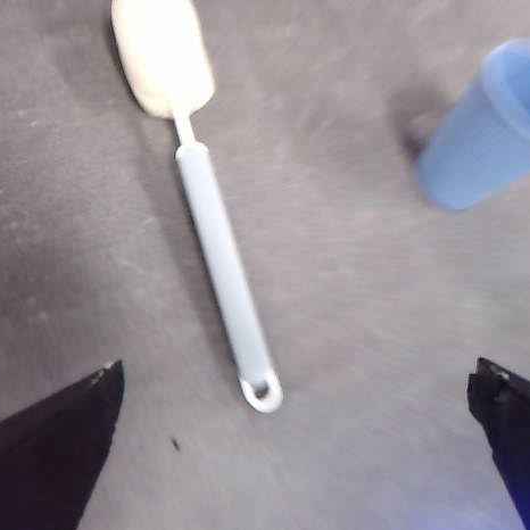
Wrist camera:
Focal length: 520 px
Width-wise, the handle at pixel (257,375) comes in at 1.9 cm.
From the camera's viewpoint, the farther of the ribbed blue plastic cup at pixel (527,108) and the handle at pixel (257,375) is the ribbed blue plastic cup.
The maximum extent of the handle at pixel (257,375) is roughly 17.2 cm.
